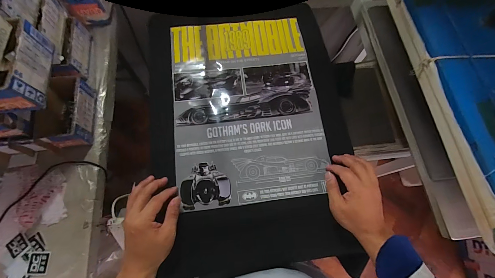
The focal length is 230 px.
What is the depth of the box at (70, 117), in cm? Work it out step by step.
Opposite edges: (65, 76), (64, 147)
Actual span ≈ 17.3 cm
Span in pixels = √((65 - 64)² + (147 - 76)²) = 71 px
Depth = focal length × actual span / span in pixels = 230 × 17.3 / 71 = 56.0 cm
